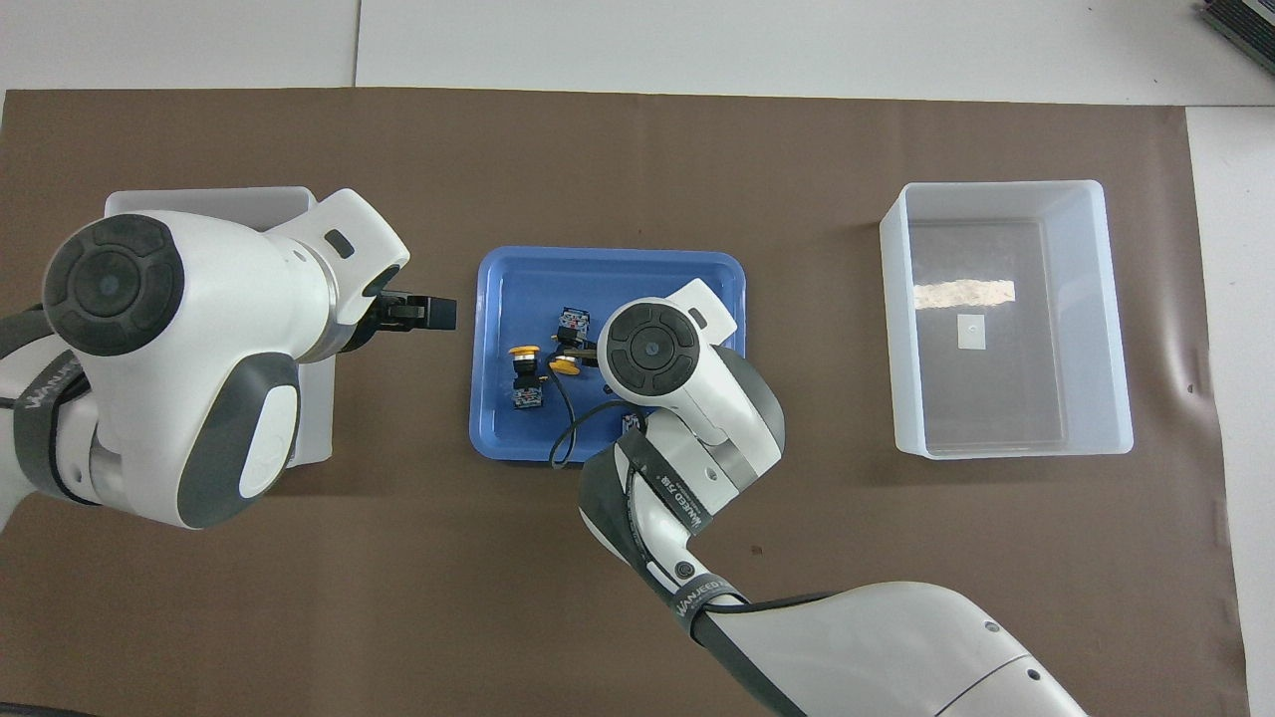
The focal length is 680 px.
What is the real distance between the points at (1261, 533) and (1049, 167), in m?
0.532
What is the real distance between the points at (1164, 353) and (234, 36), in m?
1.314
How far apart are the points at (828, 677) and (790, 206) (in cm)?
64.8
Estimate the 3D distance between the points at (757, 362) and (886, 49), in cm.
48.0
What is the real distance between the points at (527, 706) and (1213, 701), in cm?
82.9
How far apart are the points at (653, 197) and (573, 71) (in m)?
0.212
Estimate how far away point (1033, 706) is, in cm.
35.2
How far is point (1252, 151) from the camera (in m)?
0.929
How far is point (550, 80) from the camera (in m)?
0.933
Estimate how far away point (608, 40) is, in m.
0.941
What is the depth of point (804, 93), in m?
0.936
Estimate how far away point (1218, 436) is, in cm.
86.8
